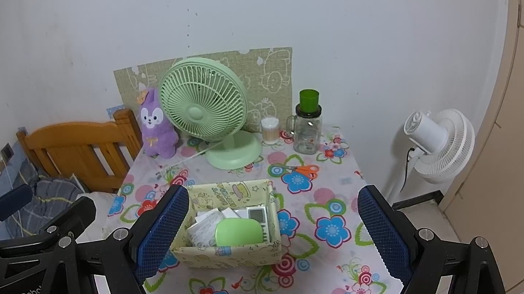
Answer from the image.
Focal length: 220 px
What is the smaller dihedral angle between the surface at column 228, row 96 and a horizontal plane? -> 83°
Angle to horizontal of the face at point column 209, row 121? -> 79°
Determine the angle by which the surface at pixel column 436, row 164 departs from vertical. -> 27°
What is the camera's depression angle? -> 39°
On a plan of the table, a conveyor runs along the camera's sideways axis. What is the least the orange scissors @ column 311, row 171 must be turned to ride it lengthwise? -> 23°
